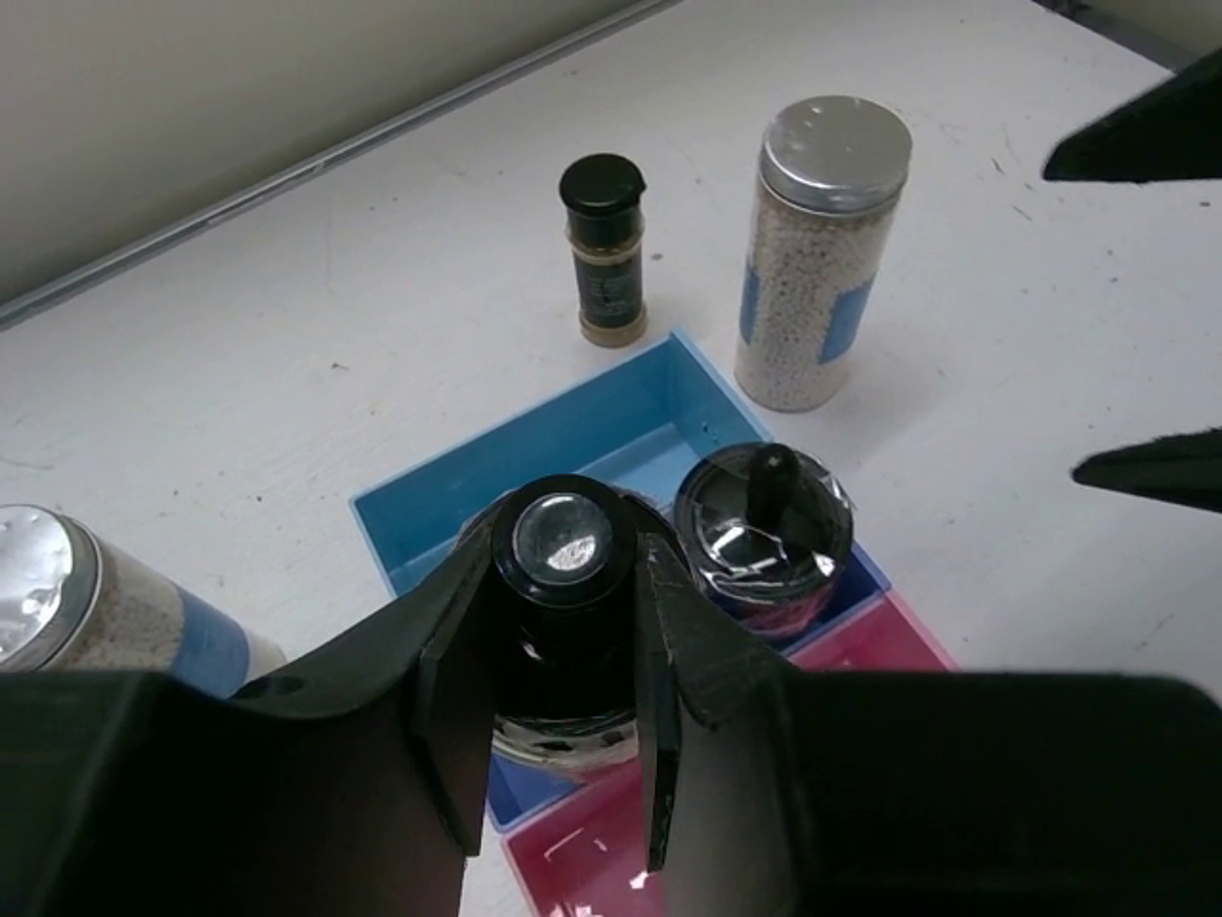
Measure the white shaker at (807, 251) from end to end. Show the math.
Actual size: about 15.4 cm
Endpoints: (764, 405), (852, 98)
Apparent size = sqrt((852 - 764)^2 + (405 - 98)^2) = 319 px
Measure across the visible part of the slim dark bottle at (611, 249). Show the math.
Actual size: about 3.4 cm
Endpoints: (574, 250), (641, 249)
Apparent size = sqrt((641 - 574)^2 + (250 - 249)^2) = 67 px
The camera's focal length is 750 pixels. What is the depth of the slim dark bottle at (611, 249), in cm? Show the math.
Depth = focal length * actual size / apparent size = 750 * 3.4 / 67 = 38.1 cm
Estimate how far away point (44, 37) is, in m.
0.441
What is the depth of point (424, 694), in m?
0.081
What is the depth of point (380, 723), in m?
0.066
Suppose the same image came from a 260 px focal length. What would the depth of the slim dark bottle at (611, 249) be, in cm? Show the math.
Depth = focal length * actual size / apparent size = 260 * 3.4 / 67 = 13.2 cm
